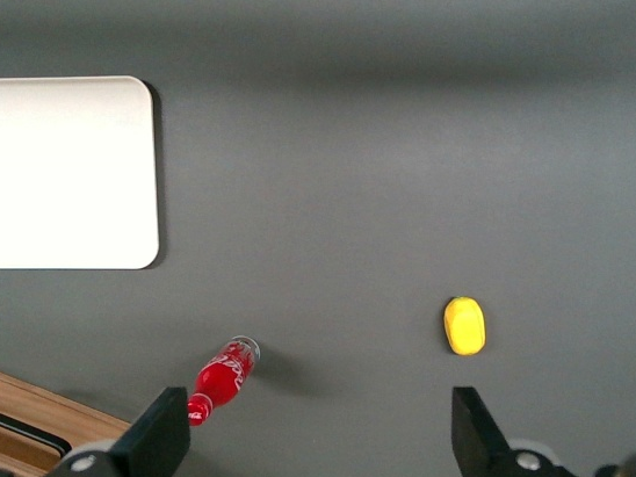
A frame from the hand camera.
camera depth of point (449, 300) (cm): 62
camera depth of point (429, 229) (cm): 62
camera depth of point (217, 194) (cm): 64
